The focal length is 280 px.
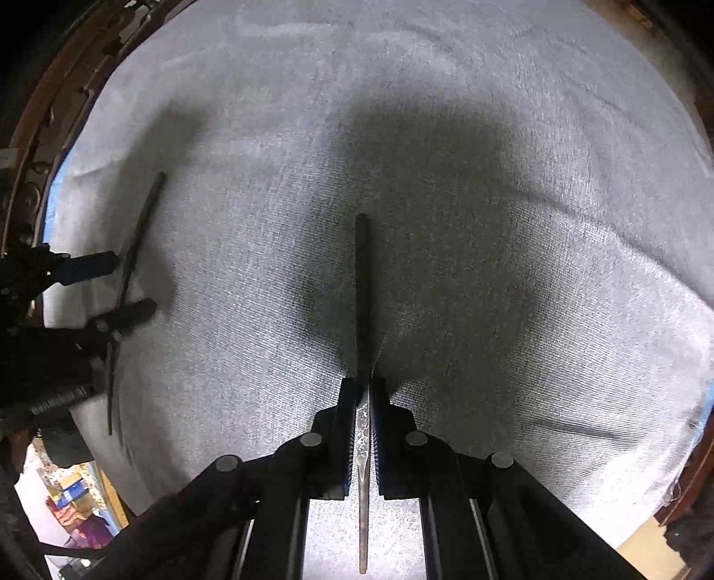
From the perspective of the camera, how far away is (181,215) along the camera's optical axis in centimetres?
13.7

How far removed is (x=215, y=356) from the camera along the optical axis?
0.142 m

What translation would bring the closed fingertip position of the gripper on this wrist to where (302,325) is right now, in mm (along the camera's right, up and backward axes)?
(-29, 31, -2)

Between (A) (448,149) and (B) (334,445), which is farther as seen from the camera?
(A) (448,149)

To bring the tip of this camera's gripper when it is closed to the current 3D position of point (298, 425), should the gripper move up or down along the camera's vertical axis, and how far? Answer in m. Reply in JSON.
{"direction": "down", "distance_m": 0.024}

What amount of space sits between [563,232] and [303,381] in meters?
0.155

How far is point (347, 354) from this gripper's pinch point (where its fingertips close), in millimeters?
19

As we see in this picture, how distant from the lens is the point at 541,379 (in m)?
0.117

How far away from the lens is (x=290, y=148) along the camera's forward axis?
12.3 centimetres

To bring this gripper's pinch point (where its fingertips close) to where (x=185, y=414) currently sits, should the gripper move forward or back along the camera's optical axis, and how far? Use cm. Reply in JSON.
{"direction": "forward", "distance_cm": 2.3}

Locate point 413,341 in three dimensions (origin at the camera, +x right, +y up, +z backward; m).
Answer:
(0.024, -0.013, -0.125)

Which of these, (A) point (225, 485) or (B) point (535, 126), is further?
(B) point (535, 126)

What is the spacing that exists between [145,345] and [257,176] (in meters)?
0.141

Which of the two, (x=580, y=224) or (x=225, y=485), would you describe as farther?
(x=580, y=224)

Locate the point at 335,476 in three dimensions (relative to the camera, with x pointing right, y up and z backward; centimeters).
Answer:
(-0.7, -4.7, -7.0)

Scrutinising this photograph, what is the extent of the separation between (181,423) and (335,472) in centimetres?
15.1

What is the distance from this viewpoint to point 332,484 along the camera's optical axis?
6.8cm

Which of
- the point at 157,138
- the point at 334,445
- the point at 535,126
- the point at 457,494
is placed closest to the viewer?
the point at 457,494

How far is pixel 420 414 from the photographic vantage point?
128 millimetres

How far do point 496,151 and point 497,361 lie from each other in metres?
0.106

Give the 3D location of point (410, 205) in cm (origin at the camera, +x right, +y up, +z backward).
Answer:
(2.3, 5.0, -11.8)

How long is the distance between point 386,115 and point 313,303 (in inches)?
4.10

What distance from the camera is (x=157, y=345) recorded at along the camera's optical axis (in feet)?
0.491

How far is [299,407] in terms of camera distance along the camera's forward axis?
0.137 meters

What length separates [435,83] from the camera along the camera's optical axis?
4.21 inches

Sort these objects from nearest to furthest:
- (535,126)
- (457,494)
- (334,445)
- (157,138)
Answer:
(457,494), (334,445), (535,126), (157,138)
